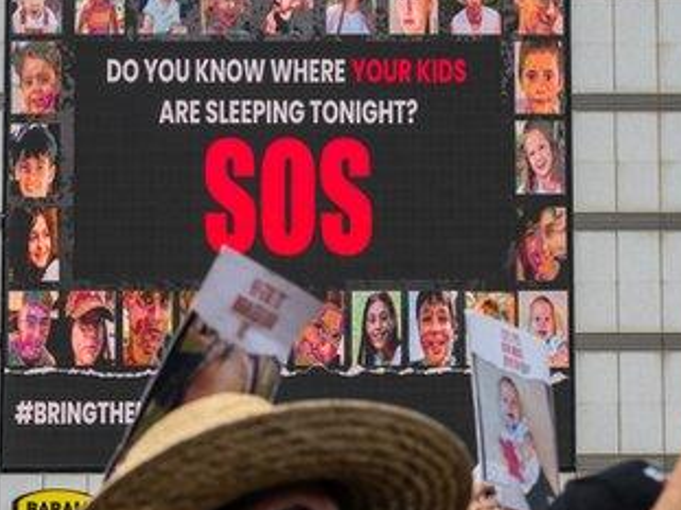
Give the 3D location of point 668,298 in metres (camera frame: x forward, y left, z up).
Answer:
(45.19, -4.82, -0.64)

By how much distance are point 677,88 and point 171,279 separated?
28.0ft

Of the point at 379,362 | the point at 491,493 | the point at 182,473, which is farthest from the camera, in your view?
the point at 379,362

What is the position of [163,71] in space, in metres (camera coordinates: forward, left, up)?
(43.21, 2.48, 2.57)

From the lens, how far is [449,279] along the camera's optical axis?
42361mm

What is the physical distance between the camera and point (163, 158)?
42.7 m

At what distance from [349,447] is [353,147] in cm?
3828

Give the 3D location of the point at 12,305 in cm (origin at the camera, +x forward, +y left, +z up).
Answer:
(4327, 461, -71)

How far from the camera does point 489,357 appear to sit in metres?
8.86

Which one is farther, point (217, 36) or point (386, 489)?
point (217, 36)

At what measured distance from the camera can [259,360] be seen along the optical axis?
4.93m

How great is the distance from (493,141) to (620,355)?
411 centimetres

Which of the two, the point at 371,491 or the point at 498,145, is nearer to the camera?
the point at 371,491

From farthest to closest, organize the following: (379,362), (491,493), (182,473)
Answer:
(379,362) → (491,493) → (182,473)

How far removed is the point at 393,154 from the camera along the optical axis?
4246cm

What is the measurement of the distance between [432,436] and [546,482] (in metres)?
4.57

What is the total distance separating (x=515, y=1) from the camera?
1748 inches

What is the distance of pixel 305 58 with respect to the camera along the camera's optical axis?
43255 millimetres

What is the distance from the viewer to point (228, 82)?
4307 cm

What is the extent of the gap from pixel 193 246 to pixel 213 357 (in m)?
37.4

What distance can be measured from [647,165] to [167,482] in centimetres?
4169

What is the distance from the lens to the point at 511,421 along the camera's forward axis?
8.85 metres
